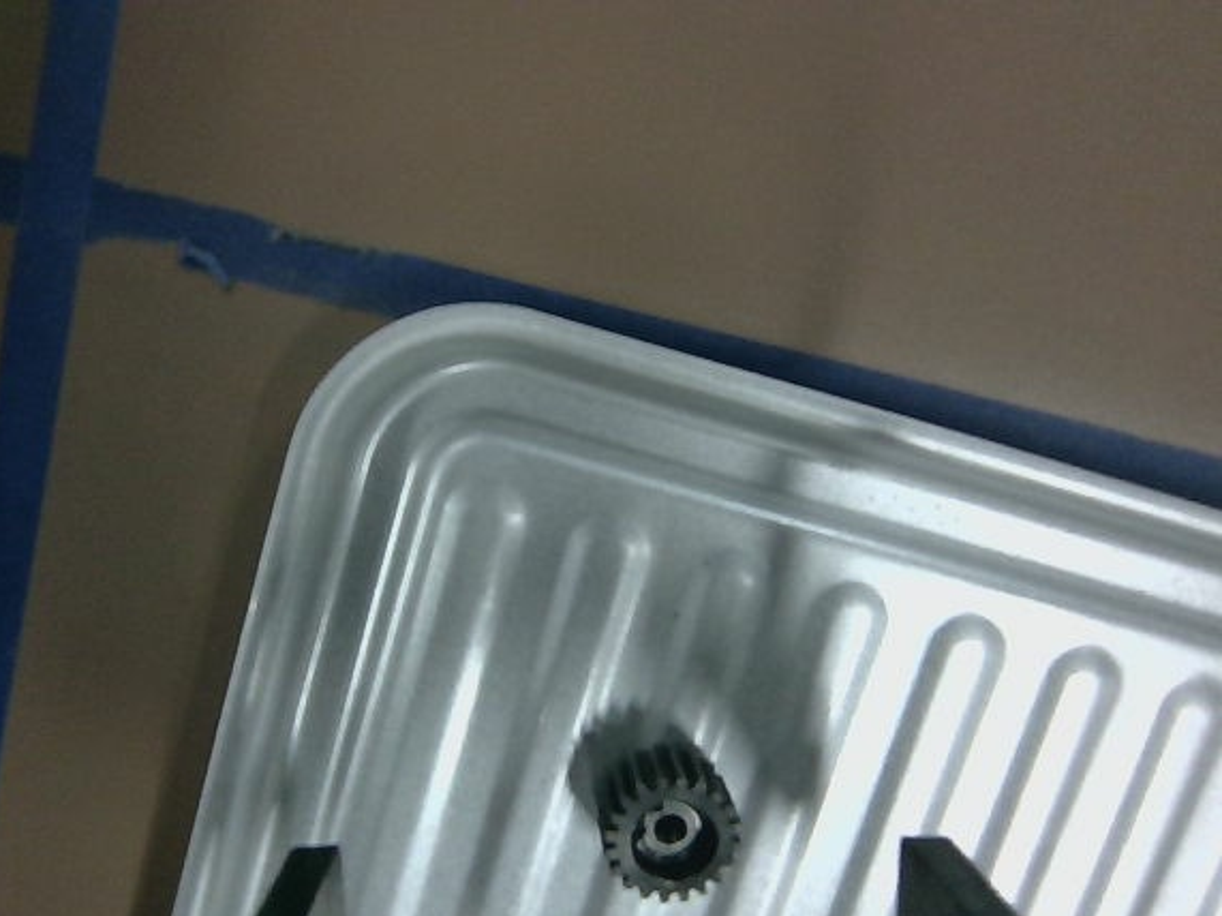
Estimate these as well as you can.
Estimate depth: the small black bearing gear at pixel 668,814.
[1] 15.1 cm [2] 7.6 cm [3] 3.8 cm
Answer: 1
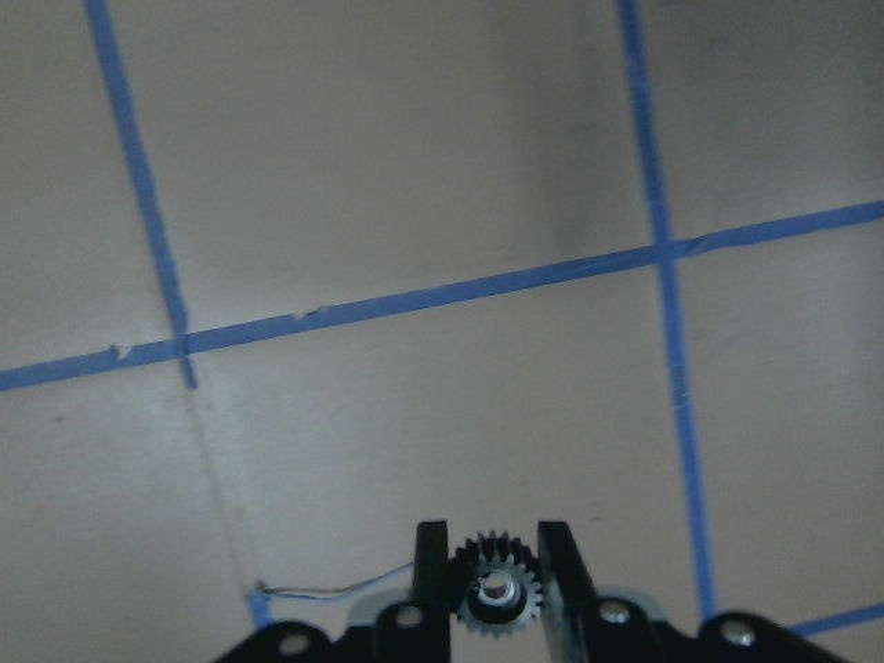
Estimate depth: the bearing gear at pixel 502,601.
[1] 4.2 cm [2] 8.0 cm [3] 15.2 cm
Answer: 3
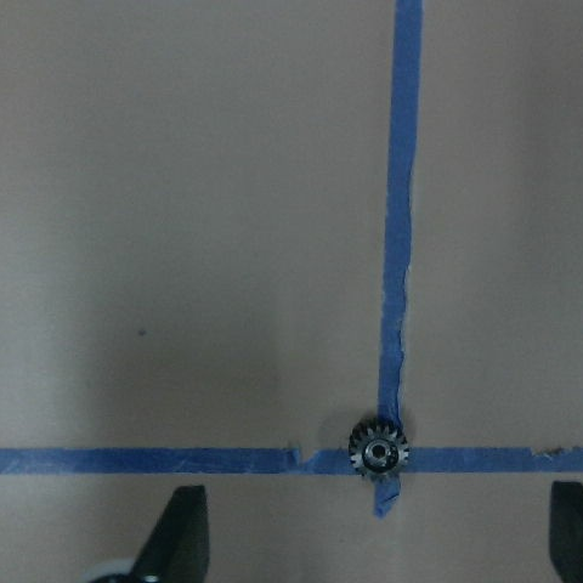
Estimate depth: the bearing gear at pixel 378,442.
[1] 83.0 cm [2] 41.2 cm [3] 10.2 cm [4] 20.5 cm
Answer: 4
